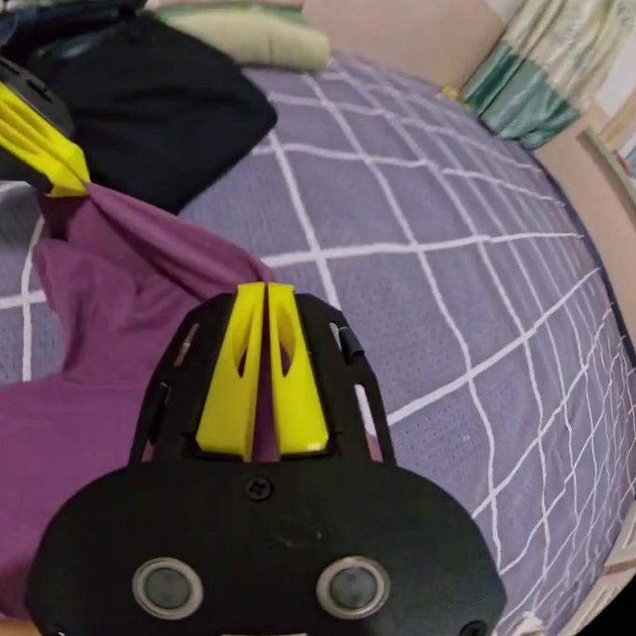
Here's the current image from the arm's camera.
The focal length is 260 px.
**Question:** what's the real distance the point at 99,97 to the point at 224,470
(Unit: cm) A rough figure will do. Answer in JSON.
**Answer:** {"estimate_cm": 40}

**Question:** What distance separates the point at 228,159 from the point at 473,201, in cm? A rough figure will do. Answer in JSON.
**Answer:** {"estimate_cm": 52}

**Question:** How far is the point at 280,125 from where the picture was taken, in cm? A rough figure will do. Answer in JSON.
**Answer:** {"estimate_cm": 37}

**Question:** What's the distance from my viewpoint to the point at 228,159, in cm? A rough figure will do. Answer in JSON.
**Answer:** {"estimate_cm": 27}

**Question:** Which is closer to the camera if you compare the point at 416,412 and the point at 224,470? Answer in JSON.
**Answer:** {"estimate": "point at 224,470"}

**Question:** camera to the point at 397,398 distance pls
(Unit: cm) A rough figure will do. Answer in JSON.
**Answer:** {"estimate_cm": 29}

